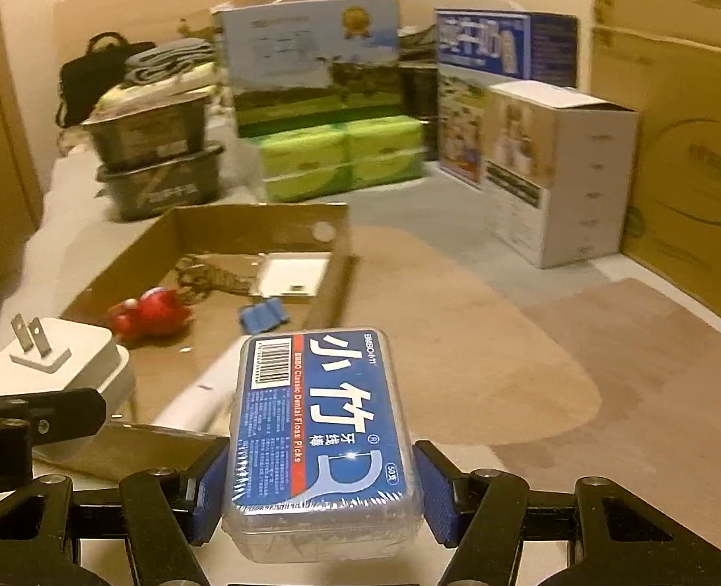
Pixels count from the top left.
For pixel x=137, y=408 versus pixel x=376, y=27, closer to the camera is pixel x=137, y=408.
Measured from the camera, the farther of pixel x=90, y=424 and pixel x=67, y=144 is pixel x=67, y=144.
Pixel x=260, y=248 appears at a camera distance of 55.7 cm.
